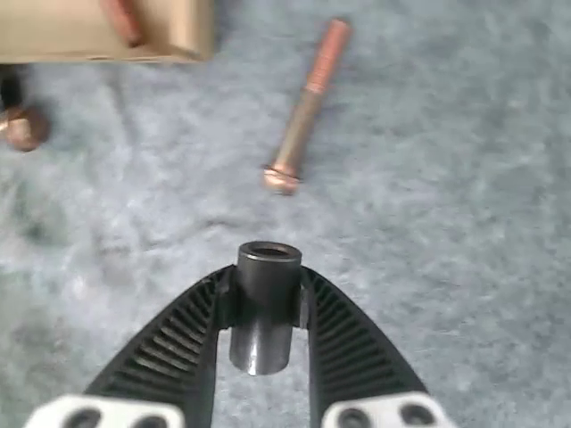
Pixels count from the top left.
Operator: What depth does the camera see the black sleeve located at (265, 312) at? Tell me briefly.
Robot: Roughly 115 millimetres.
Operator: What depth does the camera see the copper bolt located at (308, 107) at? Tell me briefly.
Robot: Roughly 178 millimetres.
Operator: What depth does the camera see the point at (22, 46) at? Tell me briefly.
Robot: Roughly 187 millimetres.
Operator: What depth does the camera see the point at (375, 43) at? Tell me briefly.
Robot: Roughly 169 millimetres.
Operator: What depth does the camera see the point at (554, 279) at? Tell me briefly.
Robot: Roughly 184 millimetres.
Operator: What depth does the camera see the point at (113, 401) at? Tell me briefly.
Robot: Roughly 76 millimetres.
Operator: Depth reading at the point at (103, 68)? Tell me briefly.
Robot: Estimated at 183 millimetres.
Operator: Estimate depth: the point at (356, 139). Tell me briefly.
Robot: Looks like 180 millimetres.
